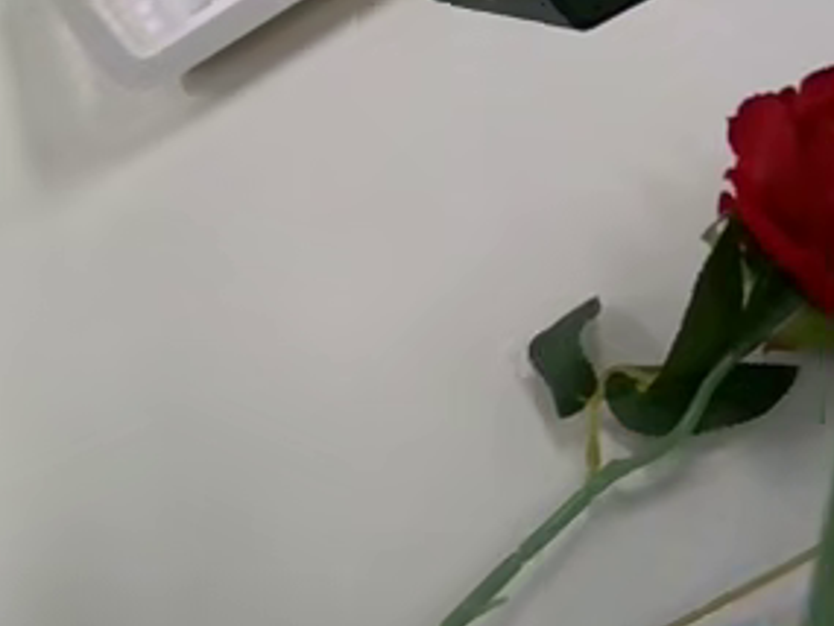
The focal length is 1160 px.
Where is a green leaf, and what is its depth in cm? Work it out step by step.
Pixel: (560, 355)
Opposite edges: (563, 317), (563, 416)
Span in the image = 416 - 317 = 99 px
Physical span ≈ 3.5 cm
Depth = focal length × physical span / span in the image = 1160 × 3.5 / 99 = 41.0 cm
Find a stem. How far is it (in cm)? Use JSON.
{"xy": [484, 595], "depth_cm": 35.5}
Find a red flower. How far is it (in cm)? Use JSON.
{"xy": [809, 174], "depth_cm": 34.0}
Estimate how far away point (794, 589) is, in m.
0.317
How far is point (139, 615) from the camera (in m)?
0.408
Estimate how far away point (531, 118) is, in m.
0.497
